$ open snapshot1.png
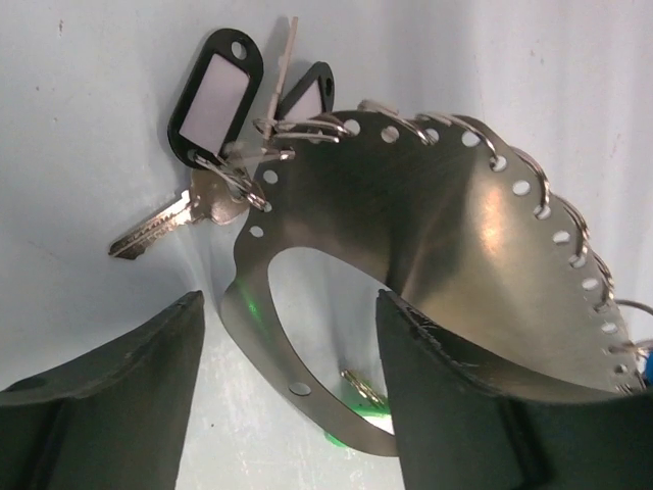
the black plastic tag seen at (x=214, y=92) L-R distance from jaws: left by 24 millimeters
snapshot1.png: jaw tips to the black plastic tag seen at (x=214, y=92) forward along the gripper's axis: 50 millimeters
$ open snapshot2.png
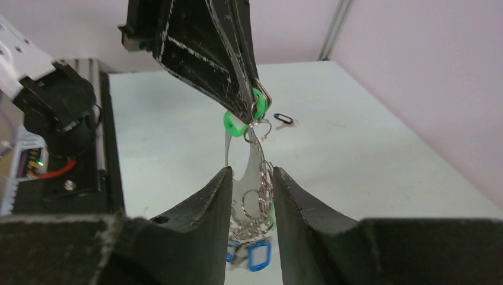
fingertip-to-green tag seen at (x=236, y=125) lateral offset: left by 13 millimeters
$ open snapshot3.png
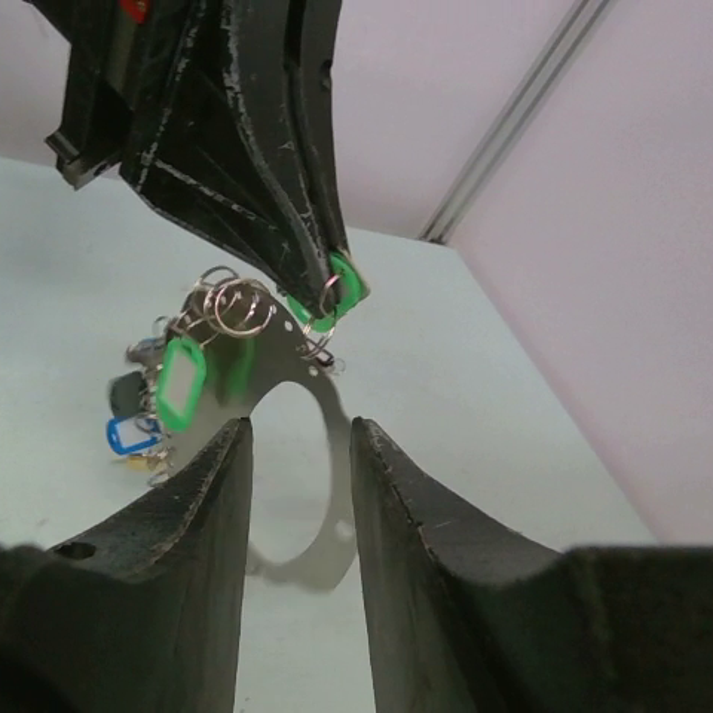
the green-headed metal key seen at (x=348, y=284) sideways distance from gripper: right by 16 millimeters
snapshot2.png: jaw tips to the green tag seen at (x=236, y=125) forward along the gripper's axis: 52 millimeters
